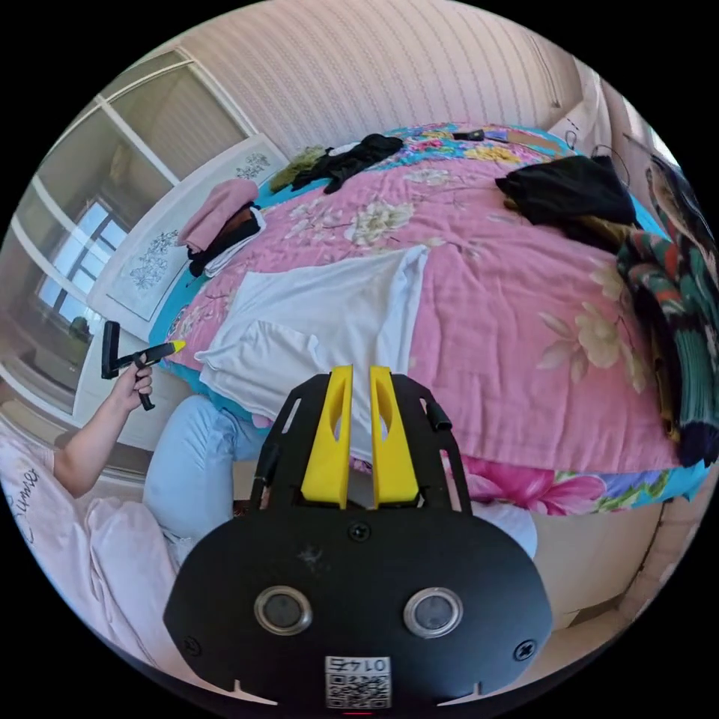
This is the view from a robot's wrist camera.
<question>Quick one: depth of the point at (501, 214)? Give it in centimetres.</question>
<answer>roughly 25.4 centimeters</answer>
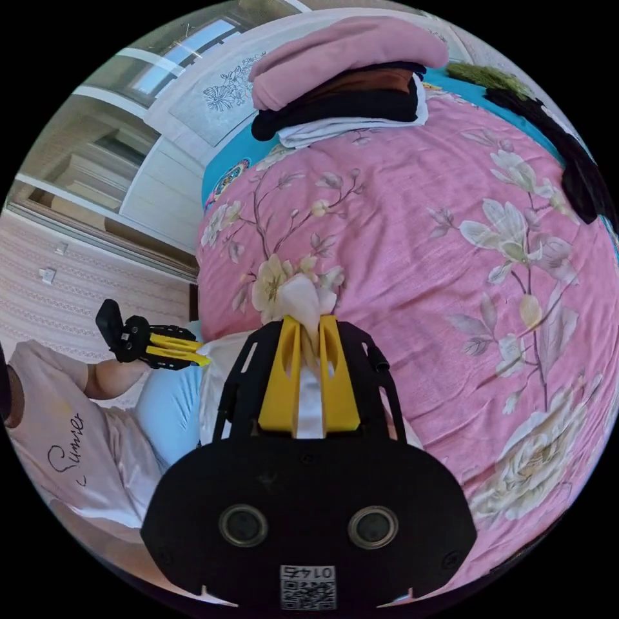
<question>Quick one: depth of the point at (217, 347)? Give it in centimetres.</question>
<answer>roughly 22.0 centimeters</answer>
